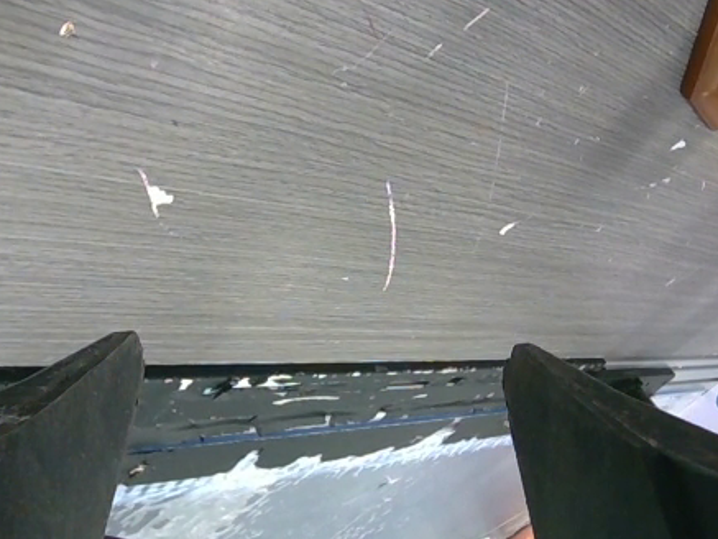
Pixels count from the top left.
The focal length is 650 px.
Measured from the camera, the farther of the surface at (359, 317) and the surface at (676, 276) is the surface at (676, 276).
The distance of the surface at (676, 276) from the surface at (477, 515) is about 461 mm.
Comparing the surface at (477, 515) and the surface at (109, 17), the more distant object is the surface at (477, 515).
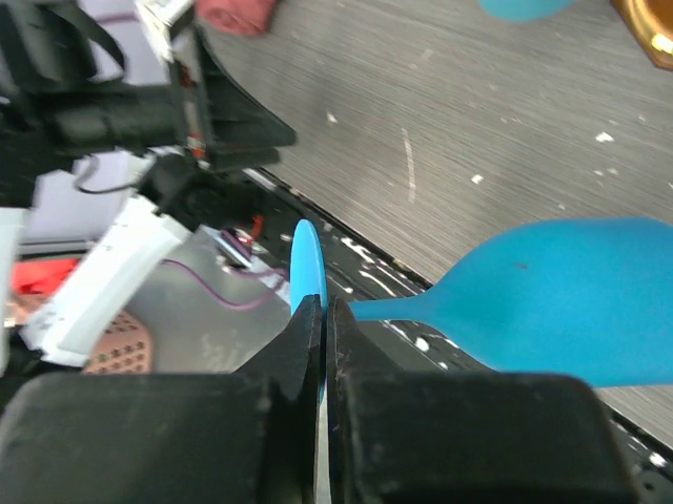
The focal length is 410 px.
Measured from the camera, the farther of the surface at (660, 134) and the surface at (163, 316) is the surface at (163, 316).
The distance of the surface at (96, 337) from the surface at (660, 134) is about 567 mm.
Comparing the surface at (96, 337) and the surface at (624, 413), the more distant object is the surface at (96, 337).
